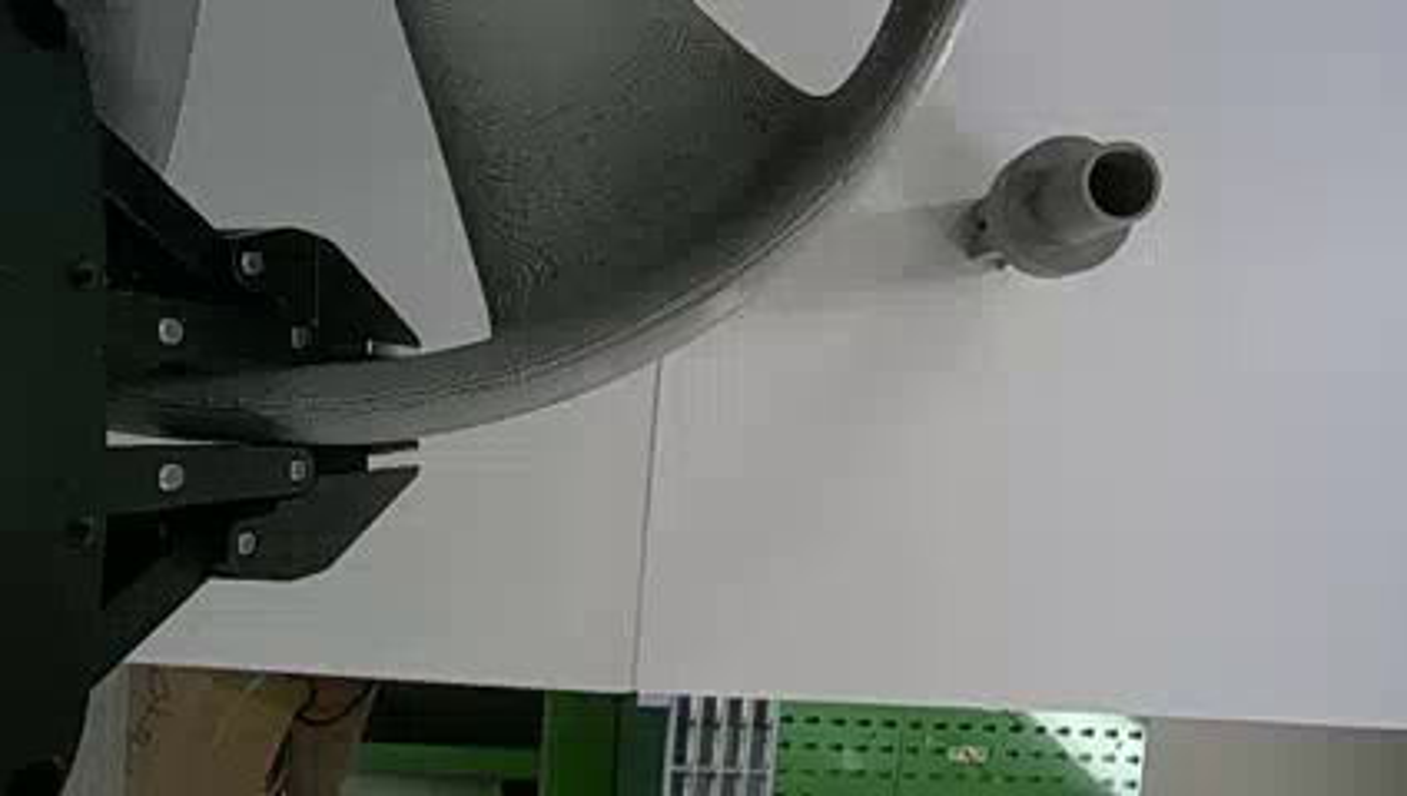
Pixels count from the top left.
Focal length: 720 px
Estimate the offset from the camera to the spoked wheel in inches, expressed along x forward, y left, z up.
(5.8, 1.0, 1.8)

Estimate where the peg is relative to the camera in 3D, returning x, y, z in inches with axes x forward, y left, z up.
(12.9, -6.6, 3.6)

